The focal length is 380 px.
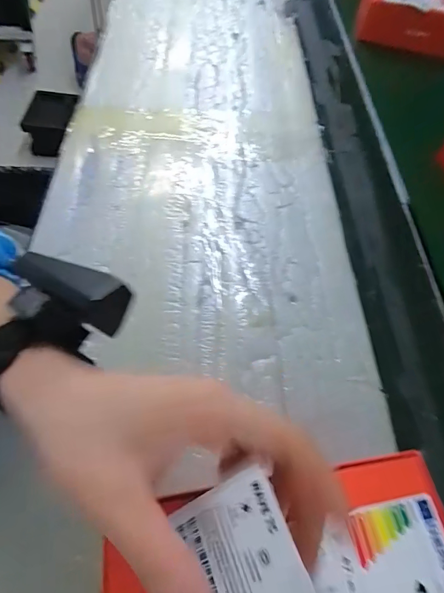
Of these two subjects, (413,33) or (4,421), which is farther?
(413,33)

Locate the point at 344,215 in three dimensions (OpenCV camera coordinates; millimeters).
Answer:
(135, -89, 407)

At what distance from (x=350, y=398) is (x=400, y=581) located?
0.412 feet

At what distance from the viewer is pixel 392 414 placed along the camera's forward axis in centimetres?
28.8

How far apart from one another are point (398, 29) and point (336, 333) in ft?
1.962

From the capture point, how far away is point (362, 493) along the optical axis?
7.97 inches

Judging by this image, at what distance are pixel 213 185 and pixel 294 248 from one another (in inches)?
4.68

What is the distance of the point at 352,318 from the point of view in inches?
13.11

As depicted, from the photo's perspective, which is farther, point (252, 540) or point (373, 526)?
point (373, 526)

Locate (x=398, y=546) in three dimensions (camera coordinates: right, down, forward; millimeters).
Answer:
(92, 130, 190)

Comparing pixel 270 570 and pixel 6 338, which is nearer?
pixel 270 570

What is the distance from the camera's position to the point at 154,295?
334 mm

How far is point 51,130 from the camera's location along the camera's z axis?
1.393 meters

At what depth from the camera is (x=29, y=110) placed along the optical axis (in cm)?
140.5

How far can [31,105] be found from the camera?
141.2 centimetres

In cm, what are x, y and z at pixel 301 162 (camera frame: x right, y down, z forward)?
(9.4, -15.6, 43.7)

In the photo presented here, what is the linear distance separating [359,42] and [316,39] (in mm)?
113

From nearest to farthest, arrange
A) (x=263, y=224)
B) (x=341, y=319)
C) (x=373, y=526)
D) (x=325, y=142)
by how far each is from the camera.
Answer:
1. (x=373, y=526)
2. (x=341, y=319)
3. (x=263, y=224)
4. (x=325, y=142)

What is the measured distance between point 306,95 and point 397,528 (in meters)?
0.508

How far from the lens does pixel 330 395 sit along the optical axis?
291 mm

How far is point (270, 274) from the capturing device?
0.356 meters

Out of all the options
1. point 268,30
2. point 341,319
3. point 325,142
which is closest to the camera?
point 341,319

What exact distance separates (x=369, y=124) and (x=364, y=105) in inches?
2.01
